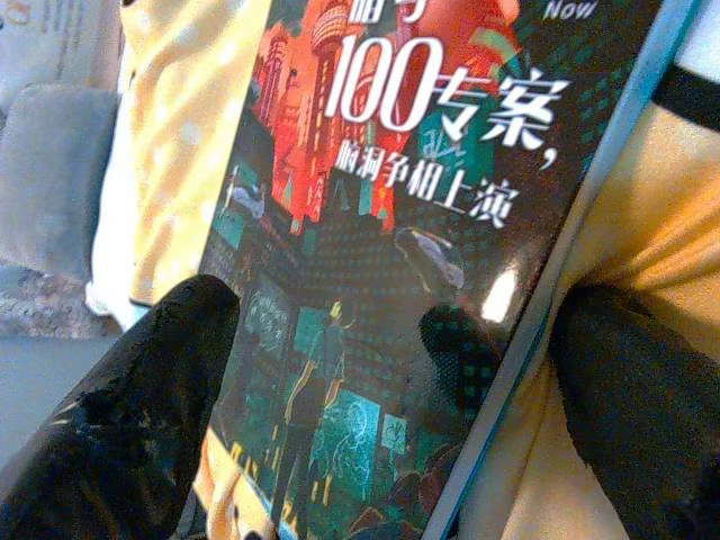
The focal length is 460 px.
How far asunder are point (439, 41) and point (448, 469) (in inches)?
3.58

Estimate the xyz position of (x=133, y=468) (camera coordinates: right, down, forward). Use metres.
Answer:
(-0.029, 0.026, 0.060)

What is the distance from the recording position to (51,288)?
100.1cm

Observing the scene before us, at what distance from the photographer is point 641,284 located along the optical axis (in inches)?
3.47

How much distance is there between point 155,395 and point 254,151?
0.111 metres

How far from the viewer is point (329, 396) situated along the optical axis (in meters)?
0.123

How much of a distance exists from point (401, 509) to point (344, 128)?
0.093 m

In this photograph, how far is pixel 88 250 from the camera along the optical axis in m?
0.904

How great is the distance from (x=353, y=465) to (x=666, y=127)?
9.6 cm

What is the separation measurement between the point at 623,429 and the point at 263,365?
106 mm

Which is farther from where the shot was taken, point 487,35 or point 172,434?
point 487,35

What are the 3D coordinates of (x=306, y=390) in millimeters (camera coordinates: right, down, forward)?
(-15, 35, 131)

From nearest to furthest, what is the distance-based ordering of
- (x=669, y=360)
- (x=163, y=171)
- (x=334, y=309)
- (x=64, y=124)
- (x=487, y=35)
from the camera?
(x=669, y=360) < (x=487, y=35) < (x=334, y=309) < (x=163, y=171) < (x=64, y=124)

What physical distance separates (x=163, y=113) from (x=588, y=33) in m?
0.190

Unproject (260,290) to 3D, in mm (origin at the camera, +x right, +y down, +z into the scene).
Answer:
(-32, 7, 152)

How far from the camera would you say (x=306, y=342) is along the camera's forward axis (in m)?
0.132

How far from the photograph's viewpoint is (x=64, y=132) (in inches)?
33.82

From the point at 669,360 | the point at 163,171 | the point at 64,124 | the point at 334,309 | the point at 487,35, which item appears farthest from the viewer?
the point at 64,124

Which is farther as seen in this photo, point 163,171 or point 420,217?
point 163,171

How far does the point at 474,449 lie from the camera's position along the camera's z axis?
0.304 ft

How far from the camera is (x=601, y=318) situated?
0.078m

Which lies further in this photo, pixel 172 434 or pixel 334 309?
pixel 334 309

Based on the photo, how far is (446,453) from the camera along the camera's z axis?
3.71 inches
